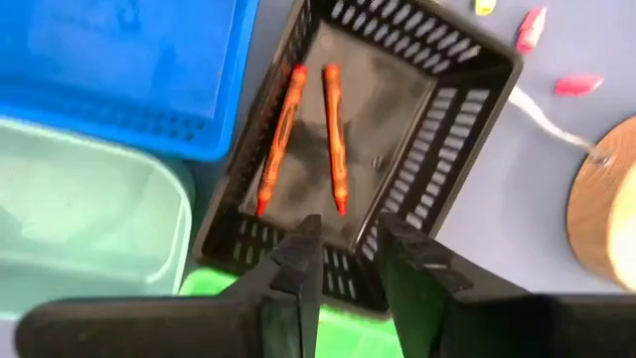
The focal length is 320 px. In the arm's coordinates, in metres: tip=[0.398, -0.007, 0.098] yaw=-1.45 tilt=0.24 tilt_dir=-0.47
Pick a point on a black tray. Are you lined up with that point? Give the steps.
Black tray: at (452, 149)
Where the gripper would land: (312, 181)
Offset right in the image ≈ 0.071 m
Offset up in the image ≈ 0.023 m
Image right, in the arm's axes = (cos(yaw), sin(yaw)) = (cos(-1.45), sin(-1.45)) = (0.121, -0.993)
Image up, in the arm's axes = (-sin(yaw), cos(yaw)) = (0.993, 0.121)
Move = offset right × image right + offset up × image up = 0.071 × (0.121, -0.993) + 0.023 × (0.993, 0.121) = (0.031, -0.068) m
Goal = tip + move = (0.398, -0.007) + (0.031, -0.068) = (0.429, -0.075) m
Length of the move = √(0.031² + (-0.068)²) = 0.075 m
Lined up (within 0.02 m)? 0.075 ≥ 0.02, so no
